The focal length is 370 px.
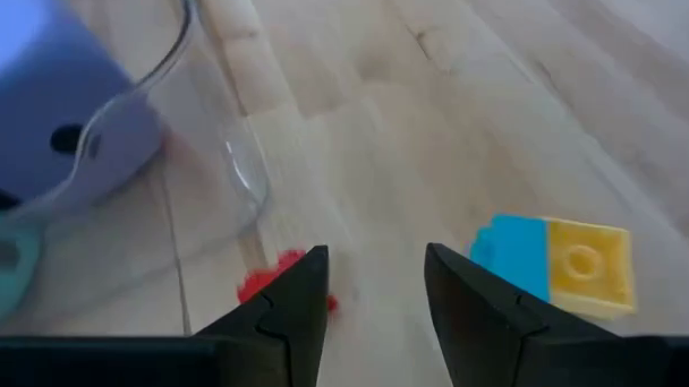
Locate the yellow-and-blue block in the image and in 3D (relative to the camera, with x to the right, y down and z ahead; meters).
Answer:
(558, 259), at (0.083, 0.026, 0.141)

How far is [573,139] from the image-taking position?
0.619ft

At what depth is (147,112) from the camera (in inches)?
7.88

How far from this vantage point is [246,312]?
6.5cm

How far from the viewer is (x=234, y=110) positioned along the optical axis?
0.233 meters

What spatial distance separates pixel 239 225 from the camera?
0.193 meters

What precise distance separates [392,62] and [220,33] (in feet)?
0.441

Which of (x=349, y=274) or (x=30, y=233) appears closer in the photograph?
(x=349, y=274)

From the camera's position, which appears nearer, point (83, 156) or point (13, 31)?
point (13, 31)

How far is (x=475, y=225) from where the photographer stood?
0.573ft

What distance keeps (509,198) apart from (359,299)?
0.287 ft

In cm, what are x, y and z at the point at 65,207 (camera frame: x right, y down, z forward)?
(-15.1, 0.8, 19.7)

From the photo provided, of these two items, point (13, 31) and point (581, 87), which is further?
point (581, 87)

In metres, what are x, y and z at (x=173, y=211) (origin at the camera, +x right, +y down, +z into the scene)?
(-0.095, 0.010, 0.203)

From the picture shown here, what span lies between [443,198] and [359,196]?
0.042 meters

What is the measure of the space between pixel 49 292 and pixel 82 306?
2.3cm

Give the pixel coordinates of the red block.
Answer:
[258, 283]

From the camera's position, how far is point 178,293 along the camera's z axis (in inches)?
7.08

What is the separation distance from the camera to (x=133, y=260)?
0.630 feet
